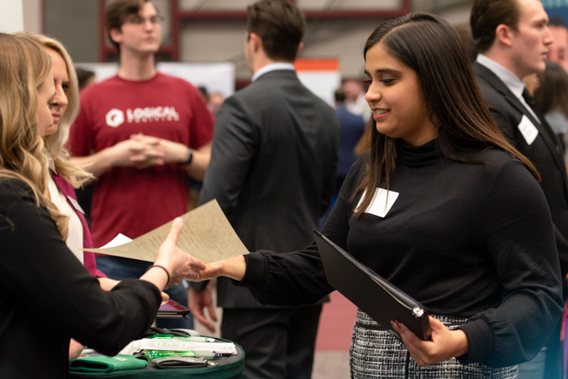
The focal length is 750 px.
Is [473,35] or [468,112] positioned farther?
[473,35]

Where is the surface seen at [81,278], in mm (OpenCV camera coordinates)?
(-337, 148, 1233)

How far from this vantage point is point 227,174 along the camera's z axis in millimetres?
2555

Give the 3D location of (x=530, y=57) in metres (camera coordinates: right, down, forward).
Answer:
(0.77, -0.41, 2.33)

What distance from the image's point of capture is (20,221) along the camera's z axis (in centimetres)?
120

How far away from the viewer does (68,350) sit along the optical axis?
1.38 m

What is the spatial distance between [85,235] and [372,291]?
2.99ft

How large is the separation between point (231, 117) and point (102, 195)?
2.15 feet

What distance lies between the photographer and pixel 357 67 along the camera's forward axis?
11.4 m

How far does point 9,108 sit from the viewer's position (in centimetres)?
129

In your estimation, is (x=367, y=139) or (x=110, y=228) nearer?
(x=367, y=139)

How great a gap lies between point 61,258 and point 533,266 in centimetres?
84

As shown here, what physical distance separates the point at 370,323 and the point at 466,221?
30 cm

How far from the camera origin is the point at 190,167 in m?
2.90

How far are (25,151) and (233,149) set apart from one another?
51.3 inches

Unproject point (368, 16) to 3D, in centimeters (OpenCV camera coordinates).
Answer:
(129, -264, 1135)

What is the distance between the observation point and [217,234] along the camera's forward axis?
152cm

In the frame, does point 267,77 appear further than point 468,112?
Yes

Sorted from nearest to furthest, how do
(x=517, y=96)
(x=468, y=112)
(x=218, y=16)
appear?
(x=468, y=112) → (x=517, y=96) → (x=218, y=16)

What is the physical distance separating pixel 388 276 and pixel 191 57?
10188 millimetres

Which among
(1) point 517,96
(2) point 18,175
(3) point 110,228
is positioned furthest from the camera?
(3) point 110,228

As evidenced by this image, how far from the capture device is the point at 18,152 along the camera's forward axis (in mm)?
1298

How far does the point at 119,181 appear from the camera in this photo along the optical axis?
2.85m
